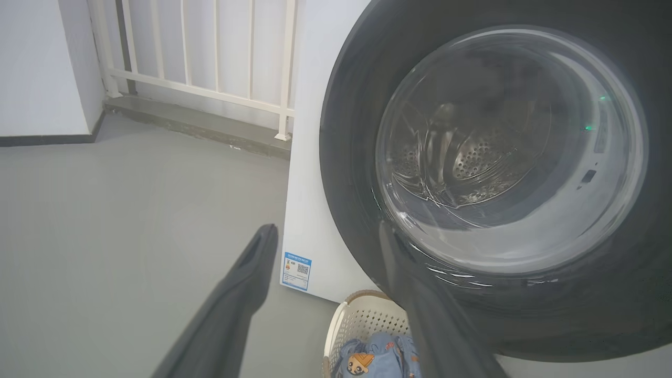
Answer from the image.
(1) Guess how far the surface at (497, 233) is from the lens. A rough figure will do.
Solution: 485 mm.
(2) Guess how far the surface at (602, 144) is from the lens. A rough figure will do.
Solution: 379 mm.
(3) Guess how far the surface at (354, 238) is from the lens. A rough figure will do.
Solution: 507 mm.
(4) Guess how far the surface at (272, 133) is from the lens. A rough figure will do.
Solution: 1546 mm.
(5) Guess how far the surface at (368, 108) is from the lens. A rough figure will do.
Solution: 409 mm.
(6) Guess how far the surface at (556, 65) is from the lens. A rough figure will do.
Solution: 341 mm.
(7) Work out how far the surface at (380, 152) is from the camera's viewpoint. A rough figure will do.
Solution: 458 mm.
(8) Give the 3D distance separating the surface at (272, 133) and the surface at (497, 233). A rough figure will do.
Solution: 1355 mm.
